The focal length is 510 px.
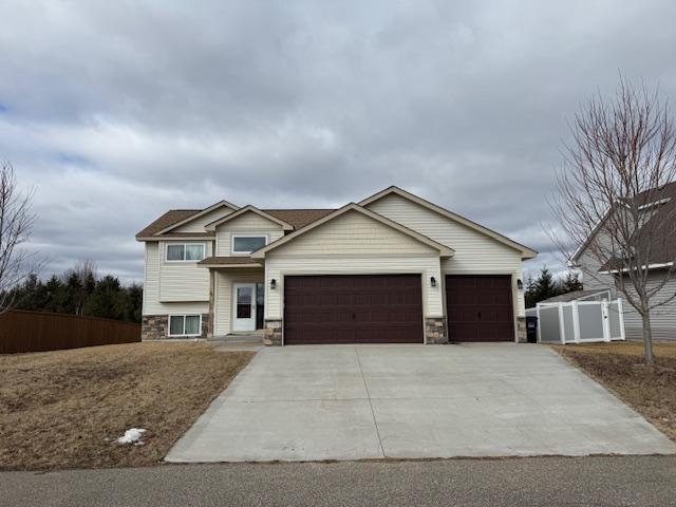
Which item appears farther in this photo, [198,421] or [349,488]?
[198,421]

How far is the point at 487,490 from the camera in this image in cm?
507

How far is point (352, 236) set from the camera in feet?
52.7

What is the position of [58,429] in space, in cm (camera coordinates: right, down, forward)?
(-401, 252, 726)

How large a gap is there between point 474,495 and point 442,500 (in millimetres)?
359

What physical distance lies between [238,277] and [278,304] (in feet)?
18.5

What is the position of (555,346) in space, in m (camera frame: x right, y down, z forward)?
(6.09, 2.62, 14.20)

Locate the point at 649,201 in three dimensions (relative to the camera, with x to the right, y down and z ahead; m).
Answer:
(6.62, -1.11, 10.77)

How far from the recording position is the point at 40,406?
860cm

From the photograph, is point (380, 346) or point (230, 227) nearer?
point (380, 346)

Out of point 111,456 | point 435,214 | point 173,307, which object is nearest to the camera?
point 111,456

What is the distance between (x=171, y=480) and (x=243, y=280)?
15.3 m

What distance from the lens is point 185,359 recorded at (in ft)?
40.3

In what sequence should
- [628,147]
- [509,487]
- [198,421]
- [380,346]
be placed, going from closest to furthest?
1. [509,487]
2. [198,421]
3. [628,147]
4. [380,346]

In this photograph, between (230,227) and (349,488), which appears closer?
(349,488)

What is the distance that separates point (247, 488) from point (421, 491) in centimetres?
178

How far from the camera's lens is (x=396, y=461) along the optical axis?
6.16 meters

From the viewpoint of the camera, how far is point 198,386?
9.80m

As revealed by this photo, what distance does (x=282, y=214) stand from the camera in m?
24.2

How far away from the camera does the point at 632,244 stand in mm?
10586

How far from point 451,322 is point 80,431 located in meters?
12.0

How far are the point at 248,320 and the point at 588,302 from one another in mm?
12541

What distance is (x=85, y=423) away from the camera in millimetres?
7531
